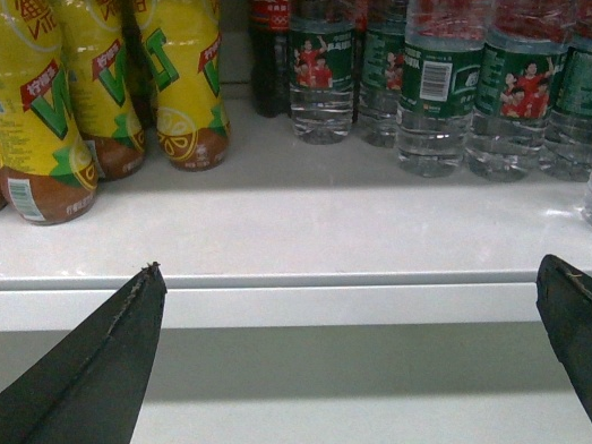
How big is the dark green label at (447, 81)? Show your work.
Real size ≈ 5.8 cm
Edges: (405, 78), (477, 84)
Apparent size = √((477 - 405)² + (84 - 78)²) = 72 px
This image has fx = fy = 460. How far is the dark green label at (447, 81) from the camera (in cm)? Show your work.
Distance from the camera = focal length · real size / apparent size = 460 · 5.8 / 72 = 37.1 cm
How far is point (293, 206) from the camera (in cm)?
37.3
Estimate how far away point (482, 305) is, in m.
0.306
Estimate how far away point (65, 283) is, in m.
0.301
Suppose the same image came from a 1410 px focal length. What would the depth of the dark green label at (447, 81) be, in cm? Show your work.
Distance from the camera = focal length · real size / apparent size = 1410 · 5.8 / 72 = 113.6 cm
